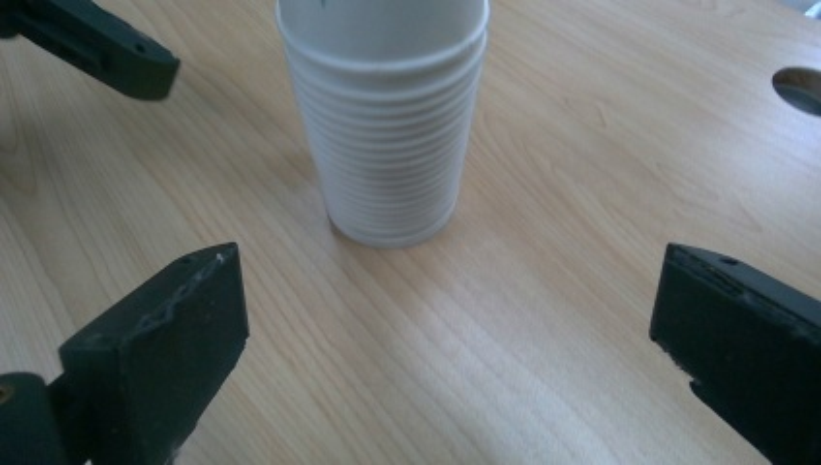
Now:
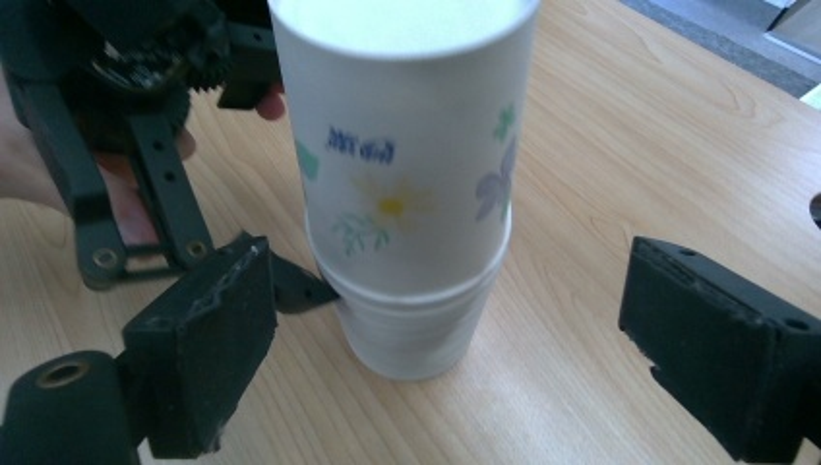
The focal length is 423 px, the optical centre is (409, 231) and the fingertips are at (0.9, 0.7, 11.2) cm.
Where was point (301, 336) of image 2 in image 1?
[276, 212]
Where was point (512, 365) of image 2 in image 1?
[497, 228]
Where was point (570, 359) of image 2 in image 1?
[554, 219]
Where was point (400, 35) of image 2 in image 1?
out of view
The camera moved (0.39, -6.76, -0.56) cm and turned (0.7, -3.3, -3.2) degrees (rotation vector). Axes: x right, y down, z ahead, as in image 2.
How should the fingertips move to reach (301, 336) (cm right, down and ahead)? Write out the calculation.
In image 1: (276, 212)
Lens distortion: small
Without the rotation = (276, 212) rotated by (-0.7, 3.3, 3.2) degrees = (303, 211)
Parallax in y = 211 - 336 = -125 px
Pixels from centre = 211 - 231 = -20 px
Depth = (focal length * move down - pixels from centre * move ahead) / parallax = (423 * (-6.76) - (-20) * (-0.56)) / (-125) = (-2859.48 - 11.2) / (-125) = -2870.68 / (-125) = 23.0 cm
Right of the camera = (x - centre x) * depth / focal length = (301 - 409) * 23.0 / 423 = -5.9 cm
Down from the camera = (y - centre y) * depth / focal length = (336 - 231) * 23.0 / 423 = 5.7 cm
From the fingertips = (right, down, depth) - fingertips = (-5.9, 5.7, 23.0) - (0.9, 0.7, 11.2) = (-6.8, 5.0, 11.8) cm
Is that point where the fingertips would close? no
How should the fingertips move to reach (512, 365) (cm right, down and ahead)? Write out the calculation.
In image 1: (497, 228)
Lens distortion: small
Without the rotation = (497, 228) rotated by (-0.7, 3.3, 3.2) degrees = (523, 239)
Parallax in y = 239 - 365 = -126 px
Pixels from centre = 239 - 231 = 8 px
Depth = (focal length * move down - pixels from centre * move ahead) / parallax = (423 * (-6.76) - 8 * (-0.56)) / (-126) = (-2859.48 - (-4.48)) / (-126) = -2855 / (-126) = 22.7 cm
Right of the camera = (x - centre x) * depth / focal length = (512 - 409) * 22.7 / 423 = 5.5 cm
Down from the camera = (y - centre y) * depth / focal length = (365 - 231) * 22.7 / 423 = 7.2 cm
From the fingertips = (right, down, depth) - fingertips = (5.5, 7.2, 22.7) - (0.9, 0.7, 11.2) = (4.6, 6.5, 11.5) cm
Is that point where the fingertips would close? no
